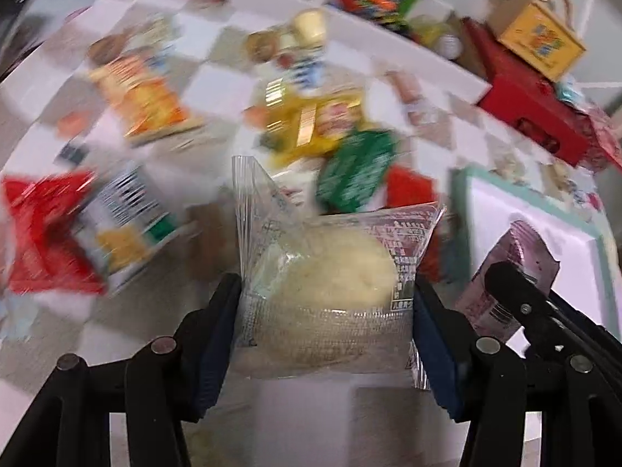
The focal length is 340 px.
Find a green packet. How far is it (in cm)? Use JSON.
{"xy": [349, 179], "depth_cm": 25.9}
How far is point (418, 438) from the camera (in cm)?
20.1
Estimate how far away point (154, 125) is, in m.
0.227
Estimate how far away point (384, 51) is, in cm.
43.9
